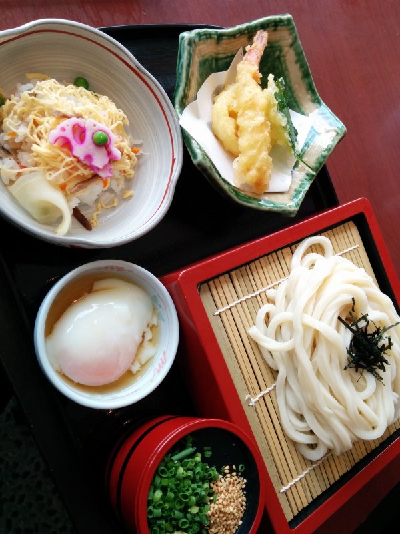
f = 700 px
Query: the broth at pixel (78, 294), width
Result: 79 mm
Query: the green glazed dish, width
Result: 144 mm
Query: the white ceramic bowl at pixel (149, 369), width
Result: 98 mm
